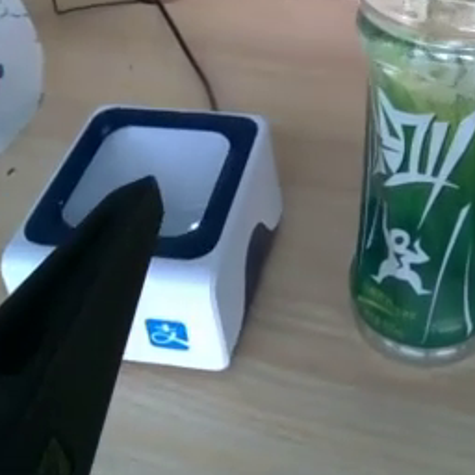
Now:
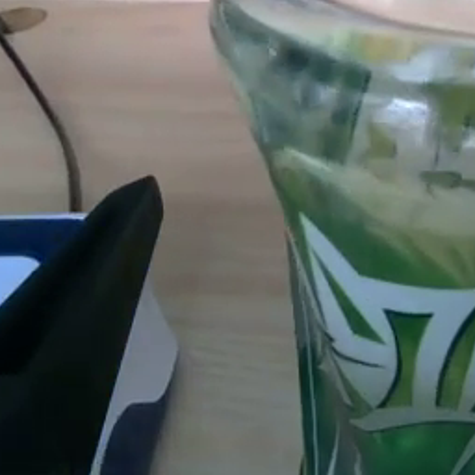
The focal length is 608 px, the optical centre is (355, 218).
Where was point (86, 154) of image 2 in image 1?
[220, 93]
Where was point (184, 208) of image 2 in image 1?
[285, 134]
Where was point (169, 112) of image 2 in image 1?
[277, 70]
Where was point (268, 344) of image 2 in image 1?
[334, 215]
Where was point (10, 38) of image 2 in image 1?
[164, 7]
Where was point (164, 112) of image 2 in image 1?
[273, 70]
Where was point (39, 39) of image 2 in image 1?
[183, 10]
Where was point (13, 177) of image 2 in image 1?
[170, 103]
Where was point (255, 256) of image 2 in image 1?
[330, 167]
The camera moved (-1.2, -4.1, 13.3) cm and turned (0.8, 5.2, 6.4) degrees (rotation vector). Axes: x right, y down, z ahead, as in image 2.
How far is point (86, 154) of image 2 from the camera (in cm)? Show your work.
In image 1: (220, 93)
Lens distortion: small
Corrected for the turn = (220, 93) rotated by (-0.8, -5.2, -6.4) degrees = (148, 118)
Parallax in x = 148 − 86 = 62 px
Pixels from centre = 148 − 355 = -207 px
Depth = (focal length × move right − pixels from centre × move ahead) / parallax = (608 × (-1.2) − (-207) × 13.3) / 62 = (-729.6 − (-2753.1)) / 62 = 2023.5 / 62 = 32.6 cm
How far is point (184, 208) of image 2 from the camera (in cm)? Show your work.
In image 1: (285, 134)
Lens distortion: small
Corrected for the turn = (285, 134) rotated by (-0.8, -5.2, -6.4) degrees = (220, 153)
Parallax in y = 153 − 208 = -55 px
Pixels from centre = 153 − 218 = -65 px
Depth = (focal length × move down − pixels from centre × move ahead) / parallax = (608 × (-4.1) − (-65) × 13.3) / (-55) = (-2492.8 − (-864.5)) / (-55) = -1628.3 / (-55) = 29.6 cm
